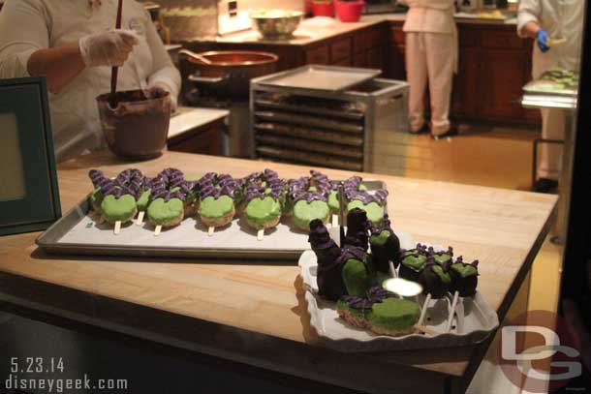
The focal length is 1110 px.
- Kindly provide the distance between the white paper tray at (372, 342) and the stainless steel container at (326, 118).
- Roughly 2.15 metres
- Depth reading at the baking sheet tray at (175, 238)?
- Roughly 2.26 metres
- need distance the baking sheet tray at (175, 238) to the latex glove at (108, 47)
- Roughly 0.67 metres
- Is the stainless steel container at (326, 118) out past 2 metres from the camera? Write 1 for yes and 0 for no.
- 1
